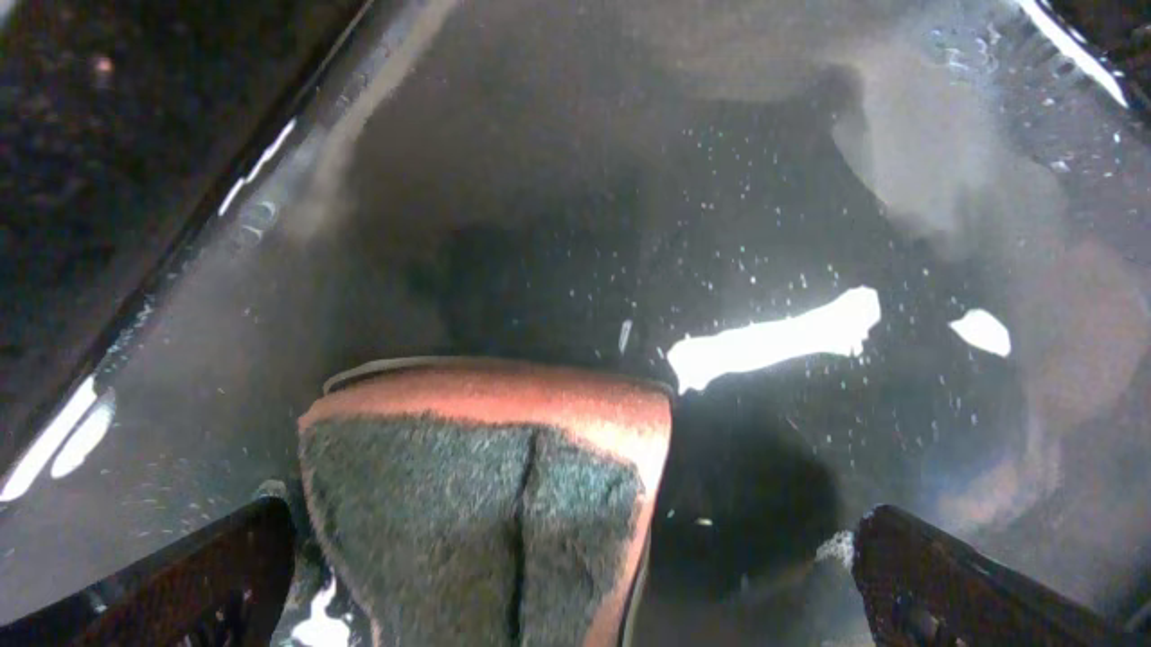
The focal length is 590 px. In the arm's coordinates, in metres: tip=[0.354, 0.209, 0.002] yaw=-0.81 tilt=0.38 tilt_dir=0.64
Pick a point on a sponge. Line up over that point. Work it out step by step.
Sponge: at (481, 495)
Spot straight below the gripper: (572, 532)
Offset right in the image: about -0.013 m
Offset up in the image: about 0.011 m
Image right, in the arm's axes = (cos(yaw), sin(yaw)) = (cos(-0.81), sin(-0.81)) = (0.689, -0.724)
Image up, in the arm's axes = (-sin(yaw), cos(yaw)) = (0.724, 0.689)
Move = offset right * image right + offset up * image up = -0.013 * (0.689, -0.724) + 0.011 * (0.724, 0.689) = (-0.001, 0.017) m
Target = tip + move = (0.354, 0.209) + (-0.001, 0.017) = (0.353, 0.226) m
Length of the move = sqrt((-0.001)^2 + 0.017^2) = 0.017 m
Lined up before moving (within 0.02 m)? 0.017 < 0.02, so yes
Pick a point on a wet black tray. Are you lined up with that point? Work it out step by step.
Wet black tray: at (756, 214)
Spot straight below the gripper: (572, 532)
Offset right in the image: about 0.031 m
Offset up in the image: about 0.052 m
Image right, in the arm's axes = (cos(yaw), sin(yaw)) = (cos(-0.81), sin(-0.81)) = (0.689, -0.724)
Image up, in the arm's axes = (-sin(yaw), cos(yaw)) = (0.724, 0.689)
Move = offset right * image right + offset up * image up = 0.031 * (0.689, -0.724) + 0.052 * (0.724, 0.689) = (0.059, 0.013) m
Target = tip + move = (0.354, 0.209) + (0.059, 0.013) = (0.413, 0.222) m
Length of the move = sqrt(0.059^2 + 0.013^2) = 0.060 m
Lined up (within 0.02 m)? 0.060 >= 0.02, so no
